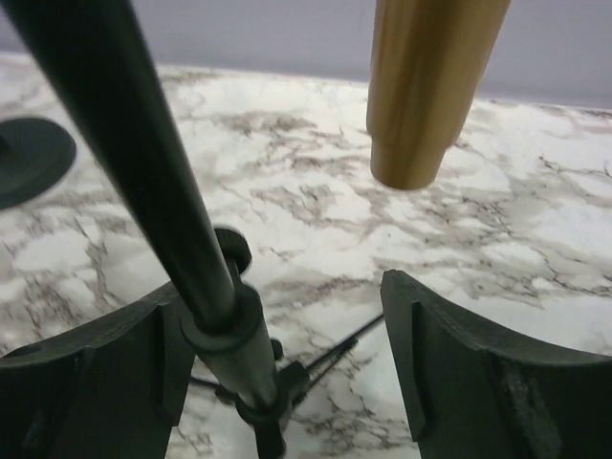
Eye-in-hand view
1. quick check: the tripod seen at column 88, row 47 left or right of the tool tip
left
